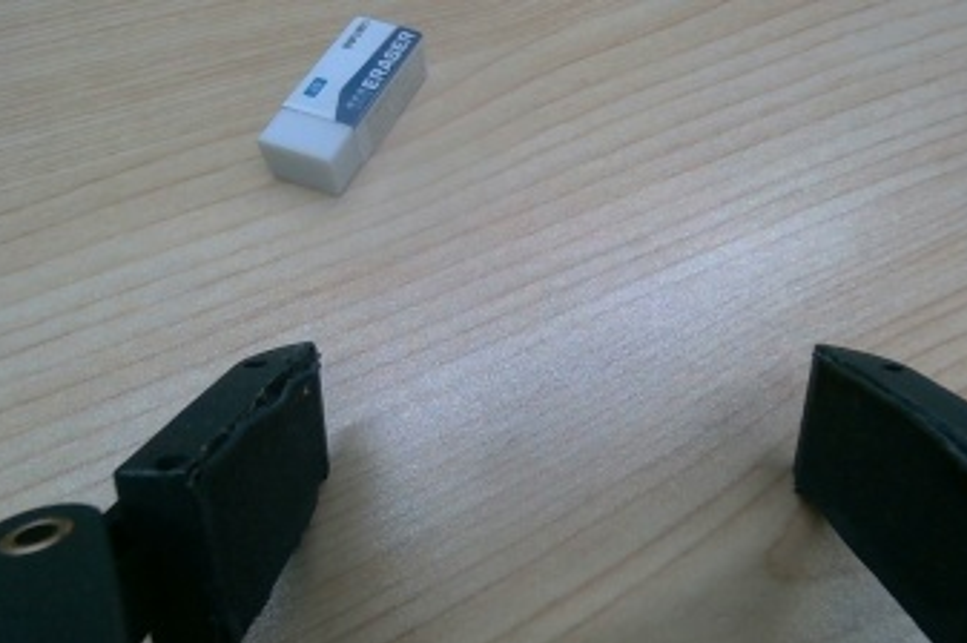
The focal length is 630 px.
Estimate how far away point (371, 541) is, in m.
0.097
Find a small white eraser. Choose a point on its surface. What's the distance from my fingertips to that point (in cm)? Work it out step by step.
Where the fingertips would meet: pixel (552, 386), depth ≈ 11.4 cm
Small white eraser: pixel (340, 110), depth ≈ 12.6 cm
Forward = object depth − fingertip depth = 12.6 − 11.4 = 1.2 cm
Right of the fingertips ≈ -4.2 cm
Down from the fingertips ≈ -5.5 cm
Total distance = √(forward² + right² + down²) = √(1.2² + (-4.2)² + (-5.5)²) = 7.0 cm
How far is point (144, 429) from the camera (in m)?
0.106
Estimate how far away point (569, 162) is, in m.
0.135
